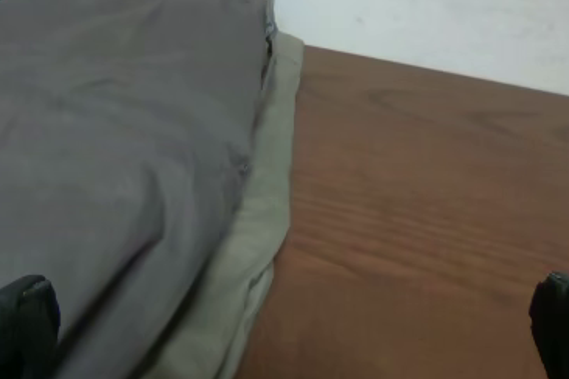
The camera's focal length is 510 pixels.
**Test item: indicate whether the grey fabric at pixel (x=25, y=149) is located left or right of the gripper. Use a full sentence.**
The lateral correction needed for the grey fabric at pixel (x=25, y=149) is to the left.

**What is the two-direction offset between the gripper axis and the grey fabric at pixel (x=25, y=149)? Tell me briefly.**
Shift 5.3 in to the left and 2.0 in down.

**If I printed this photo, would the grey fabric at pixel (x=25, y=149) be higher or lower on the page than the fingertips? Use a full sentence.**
In the photo, the grey fabric at pixel (x=25, y=149) appears higher than the fingertips.

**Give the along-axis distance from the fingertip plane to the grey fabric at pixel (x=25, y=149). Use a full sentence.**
For the fingertips to be even with the grey fabric at pixel (x=25, y=149), the arm must advance 5.8 in.

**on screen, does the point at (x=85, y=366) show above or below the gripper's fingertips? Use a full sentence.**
In the shot, the point at (x=85, y=366) is below the gripper's fingertips.

